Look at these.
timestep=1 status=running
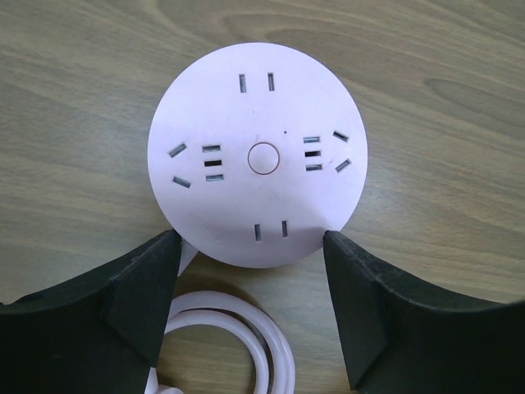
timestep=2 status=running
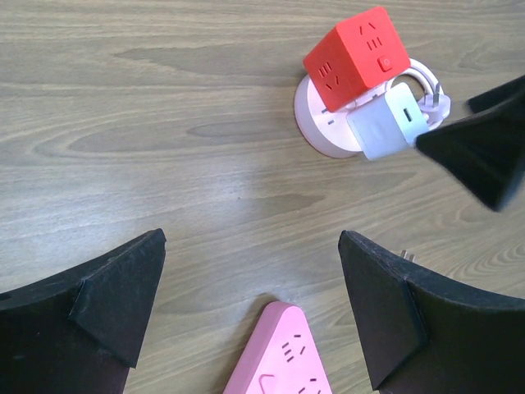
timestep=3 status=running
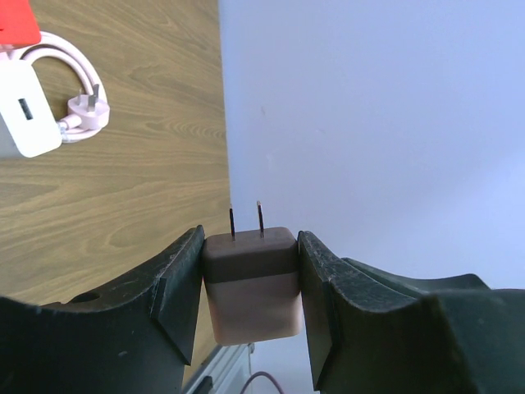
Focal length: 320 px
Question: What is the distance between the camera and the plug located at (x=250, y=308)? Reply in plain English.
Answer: About 13.5 cm from the camera.

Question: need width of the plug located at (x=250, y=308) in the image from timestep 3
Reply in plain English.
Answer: Somewhere near 3.9 cm.

